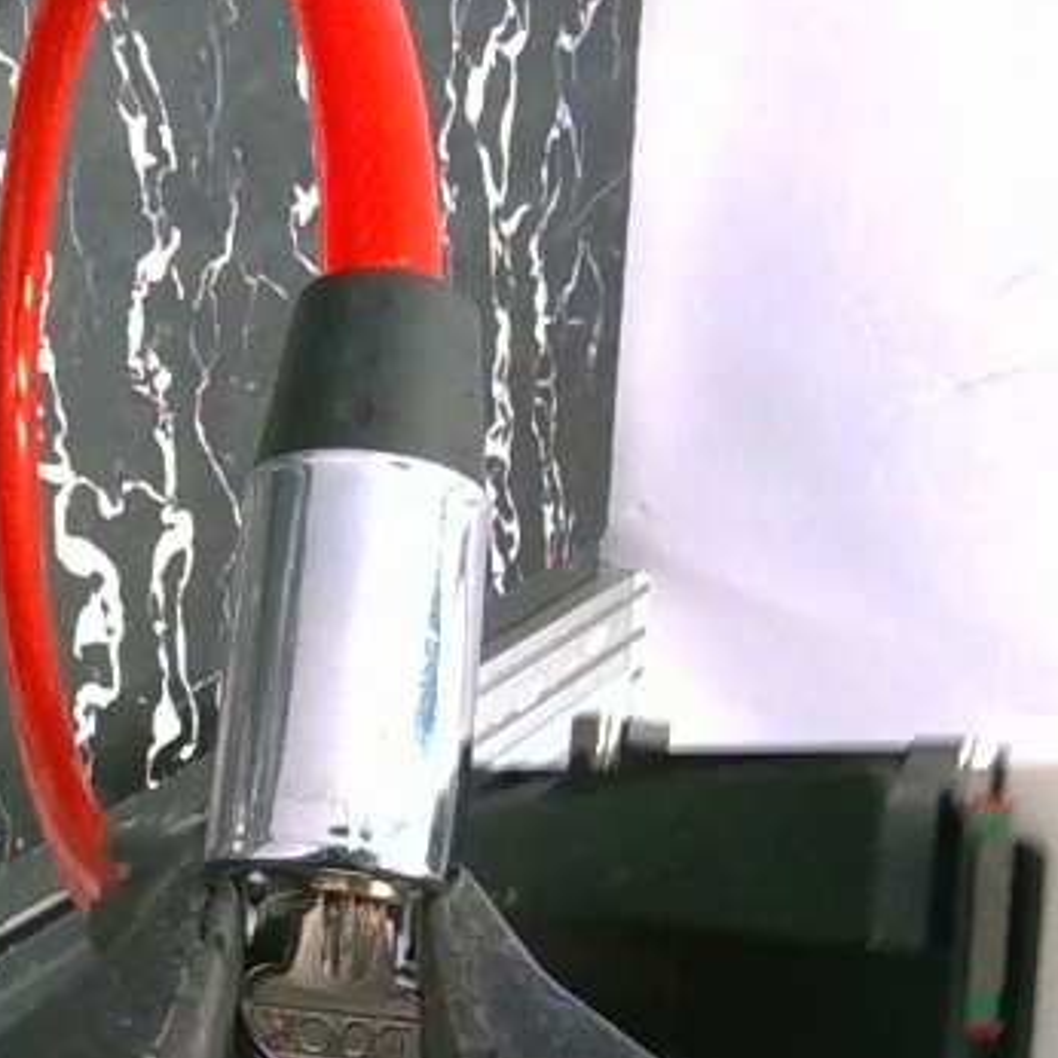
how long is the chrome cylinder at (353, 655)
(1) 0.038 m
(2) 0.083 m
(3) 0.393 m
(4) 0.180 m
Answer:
1
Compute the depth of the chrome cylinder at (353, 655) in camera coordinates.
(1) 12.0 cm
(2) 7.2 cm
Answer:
1
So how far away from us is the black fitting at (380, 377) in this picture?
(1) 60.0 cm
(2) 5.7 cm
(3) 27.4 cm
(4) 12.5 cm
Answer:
4
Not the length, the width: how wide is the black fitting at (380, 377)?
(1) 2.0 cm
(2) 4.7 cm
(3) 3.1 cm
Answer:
1
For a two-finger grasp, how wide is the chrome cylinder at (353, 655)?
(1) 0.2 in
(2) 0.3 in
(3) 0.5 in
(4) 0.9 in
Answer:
4
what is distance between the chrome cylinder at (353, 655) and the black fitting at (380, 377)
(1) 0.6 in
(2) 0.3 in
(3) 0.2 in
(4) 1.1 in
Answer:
4
